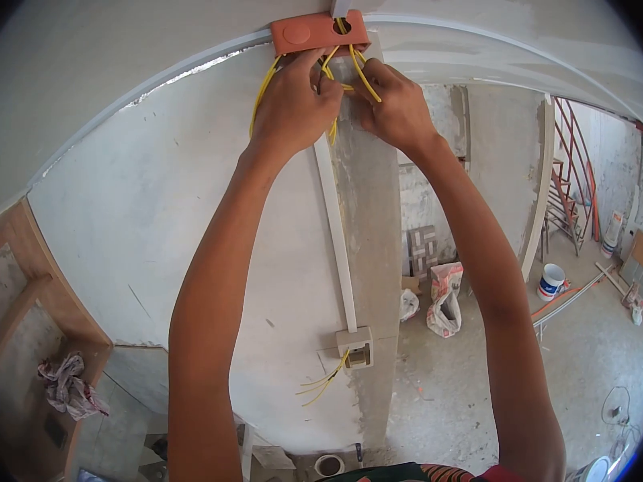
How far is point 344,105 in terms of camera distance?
0.30m

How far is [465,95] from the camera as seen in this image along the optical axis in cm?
193.4

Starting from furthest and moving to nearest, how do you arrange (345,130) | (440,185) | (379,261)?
(379,261), (345,130), (440,185)

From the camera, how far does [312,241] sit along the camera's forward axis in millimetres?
399

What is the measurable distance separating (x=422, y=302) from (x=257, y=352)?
2.28 metres

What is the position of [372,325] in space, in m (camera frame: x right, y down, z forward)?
(0.117, 0.189, 0.527)

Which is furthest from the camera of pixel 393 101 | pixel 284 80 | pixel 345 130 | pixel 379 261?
pixel 379 261

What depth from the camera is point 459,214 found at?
10.26 inches

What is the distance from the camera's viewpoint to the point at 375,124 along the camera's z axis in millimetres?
260

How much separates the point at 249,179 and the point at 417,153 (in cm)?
19.6

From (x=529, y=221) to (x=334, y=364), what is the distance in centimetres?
196.5

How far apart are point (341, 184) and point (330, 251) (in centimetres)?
11.5

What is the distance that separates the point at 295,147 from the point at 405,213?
2554mm

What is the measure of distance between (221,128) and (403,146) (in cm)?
24.4

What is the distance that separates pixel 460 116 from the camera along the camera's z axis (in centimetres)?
203.6

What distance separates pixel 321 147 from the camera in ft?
1.04

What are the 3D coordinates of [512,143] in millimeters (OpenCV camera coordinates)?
(1561, -800, 1449)

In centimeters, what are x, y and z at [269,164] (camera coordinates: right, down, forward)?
(-4.4, -6.6, 20.1)

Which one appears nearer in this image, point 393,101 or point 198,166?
point 393,101

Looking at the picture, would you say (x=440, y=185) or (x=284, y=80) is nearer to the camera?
(x=284, y=80)

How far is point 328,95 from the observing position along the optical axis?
0.663 feet

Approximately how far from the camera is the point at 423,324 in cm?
218.1
